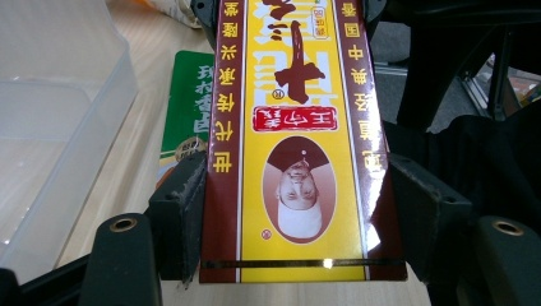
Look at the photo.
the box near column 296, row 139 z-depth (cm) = 8
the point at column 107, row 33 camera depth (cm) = 25
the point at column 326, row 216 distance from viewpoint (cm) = 7
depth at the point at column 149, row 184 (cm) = 22
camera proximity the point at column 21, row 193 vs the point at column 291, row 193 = point at column 291, row 193
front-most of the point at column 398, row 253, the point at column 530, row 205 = point at column 398, row 253
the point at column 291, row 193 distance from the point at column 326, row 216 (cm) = 1
